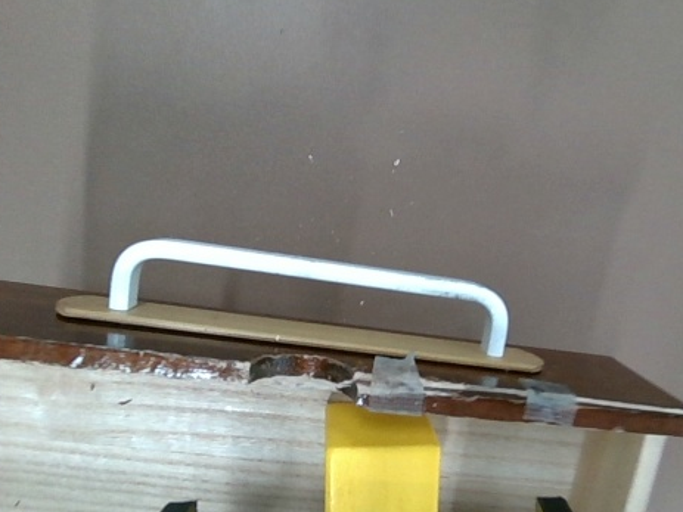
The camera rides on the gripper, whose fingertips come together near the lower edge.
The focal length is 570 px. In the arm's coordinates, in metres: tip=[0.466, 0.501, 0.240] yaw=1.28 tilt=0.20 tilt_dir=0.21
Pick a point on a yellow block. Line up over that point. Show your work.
Yellow block: pixel (384, 458)
Going straight down, the gripper lands at: (353, 291)
Gap right in the picture ≈ 0.009 m
Gap up in the picture ≈ -0.026 m
Picture right, in the arm's axes = (cos(yaw), sin(yaw)) = (cos(1.28), sin(1.28)) = (0.287, 0.958)
Picture up, in the arm's axes = (-sin(yaw), cos(yaw)) = (-0.958, 0.287)
Move = gap right × picture right + gap up × picture up = 0.009 × (0.287, 0.958) + (-0.026) × (-0.958, 0.287) = (0.027, 0.001) m
Goal = tip + move = (0.466, 0.501) + (0.027, 0.001) = (0.493, 0.502) m
Length of the move = √(0.027² + 0.001²) = 0.027 m
Lined up before the move (within 0.02 m)? 0.027 ≥ 0.02, so no
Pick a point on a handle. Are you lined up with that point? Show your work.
Handle: pixel (161, 248)
Going straight down, the gripper lands at: (353, 291)
Gap right in the picture ≈ -0.077 m
Gap up in the picture ≈ 0.061 m
Picture right, in the arm's axes = (cos(yaw), sin(yaw)) = (cos(1.28), sin(1.28)) = (0.287, 0.958)
Picture up, in the arm's axes = (-sin(yaw), cos(yaw)) = (-0.958, 0.287)
Move = gap right × picture right + gap up × picture up = -0.077 × (0.287, 0.958) + 0.061 × (-0.958, 0.287) = (-0.081, -0.056) m
Goal = tip + move = (0.466, 0.501) + (-0.081, -0.056) = (0.385, 0.445) m
Length of the move = √((-0.081)² + (-0.056)²) = 0.098 m
Lined up (within 0.02 m)? 0.098 ≥ 0.02, so no
